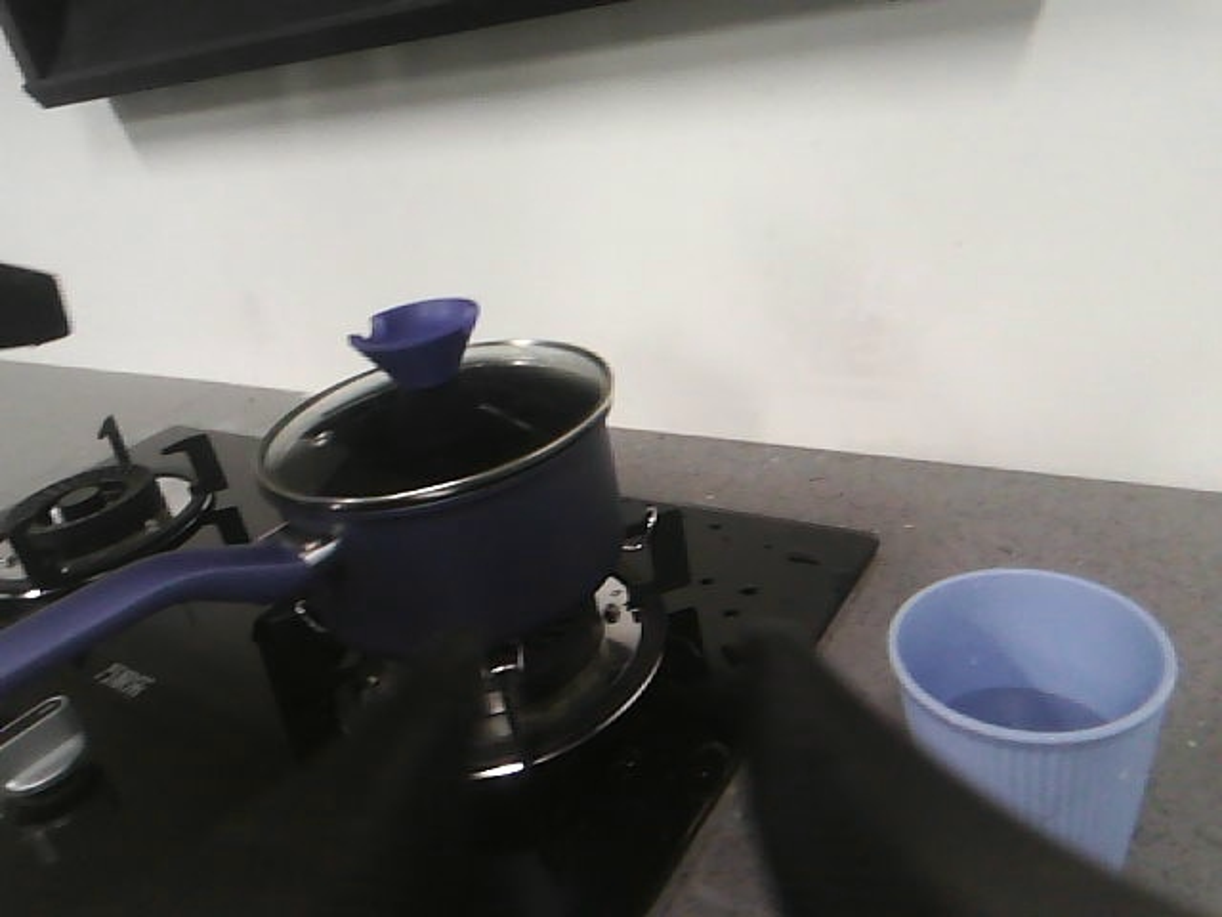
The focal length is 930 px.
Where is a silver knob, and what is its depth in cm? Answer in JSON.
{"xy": [44, 740], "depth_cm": 46.5}
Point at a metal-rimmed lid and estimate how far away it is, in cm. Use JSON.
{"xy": [506, 381], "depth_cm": 47.2}
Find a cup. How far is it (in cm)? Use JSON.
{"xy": [1037, 677], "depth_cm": 33.5}
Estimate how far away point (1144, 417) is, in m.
0.54
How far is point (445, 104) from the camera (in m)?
0.69
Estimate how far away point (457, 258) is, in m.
0.75
